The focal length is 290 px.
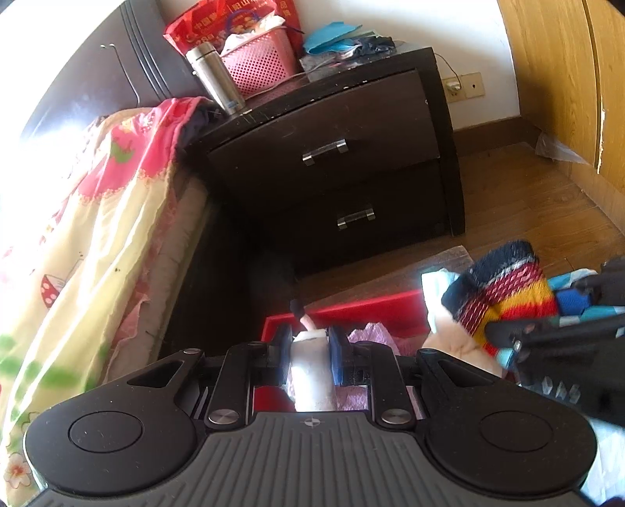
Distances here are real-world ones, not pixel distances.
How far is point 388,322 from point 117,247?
41.1 centimetres

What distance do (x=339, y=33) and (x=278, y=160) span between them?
0.413 metres

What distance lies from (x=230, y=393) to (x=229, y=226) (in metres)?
0.659

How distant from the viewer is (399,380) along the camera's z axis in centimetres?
7.5

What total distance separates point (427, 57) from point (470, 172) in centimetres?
57.7

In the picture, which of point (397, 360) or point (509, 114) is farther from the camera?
point (509, 114)

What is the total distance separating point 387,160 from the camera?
572mm

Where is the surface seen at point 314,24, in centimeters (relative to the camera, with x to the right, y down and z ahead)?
(0.8, -73.2, 67.1)

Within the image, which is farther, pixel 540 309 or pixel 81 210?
pixel 81 210

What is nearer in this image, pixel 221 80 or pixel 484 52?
pixel 221 80

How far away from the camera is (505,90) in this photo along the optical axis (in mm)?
754

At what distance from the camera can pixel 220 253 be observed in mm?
631

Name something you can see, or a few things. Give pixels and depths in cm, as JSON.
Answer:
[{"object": "bed", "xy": [78, 242], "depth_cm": 46.3}]

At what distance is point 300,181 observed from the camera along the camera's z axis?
61.5 cm

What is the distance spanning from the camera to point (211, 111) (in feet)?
2.093

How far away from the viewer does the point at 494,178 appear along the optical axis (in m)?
0.816

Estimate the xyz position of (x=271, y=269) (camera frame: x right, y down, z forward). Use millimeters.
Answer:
(-115, 16, 821)

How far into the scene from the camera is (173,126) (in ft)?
1.754
